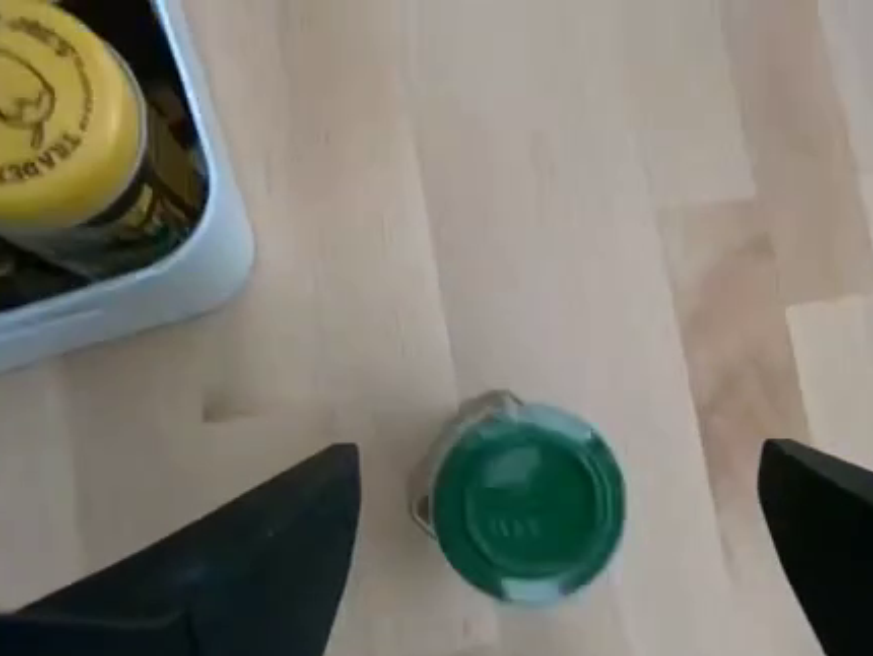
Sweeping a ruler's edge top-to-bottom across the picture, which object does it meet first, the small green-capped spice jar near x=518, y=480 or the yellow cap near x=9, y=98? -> The yellow cap.
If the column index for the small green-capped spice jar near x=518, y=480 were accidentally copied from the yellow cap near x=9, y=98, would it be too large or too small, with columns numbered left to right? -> Too small.
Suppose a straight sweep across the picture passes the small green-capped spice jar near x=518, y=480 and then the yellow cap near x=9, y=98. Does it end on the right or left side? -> Left.
